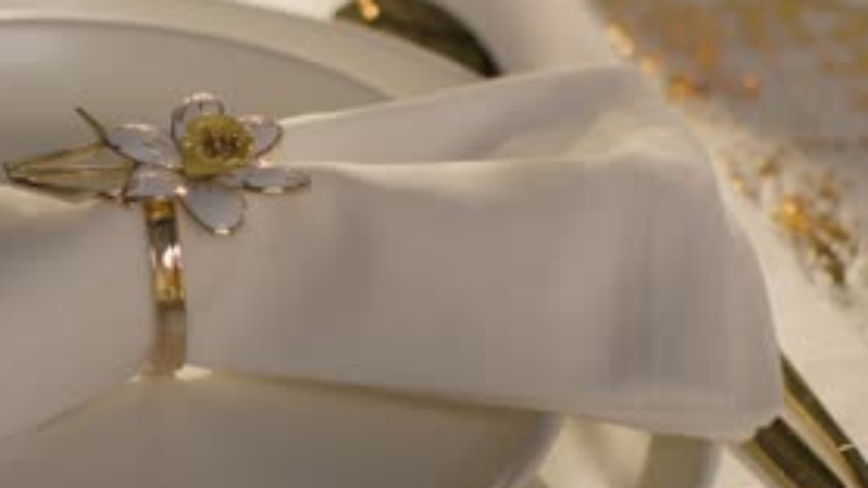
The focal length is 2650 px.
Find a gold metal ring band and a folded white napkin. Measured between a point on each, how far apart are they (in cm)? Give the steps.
Gold metal ring band: pixel (166, 287), depth ≈ 53.0 cm
Folded white napkin: pixel (60, 299), depth ≈ 52.9 cm
Difference in the image plane ≈ 2.1 cm
Depth difference = 53.0 - 52.9 = 0.1 cm
Straight-line distance = √(difference in the image plane² + depth difference²) = √(2.1² + 0.1²) = 2.1 cm
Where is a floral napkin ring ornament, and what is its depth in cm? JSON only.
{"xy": [166, 184], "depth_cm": 53.4}
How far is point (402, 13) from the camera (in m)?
0.73
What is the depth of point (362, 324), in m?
0.54
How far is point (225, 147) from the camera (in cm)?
54.2
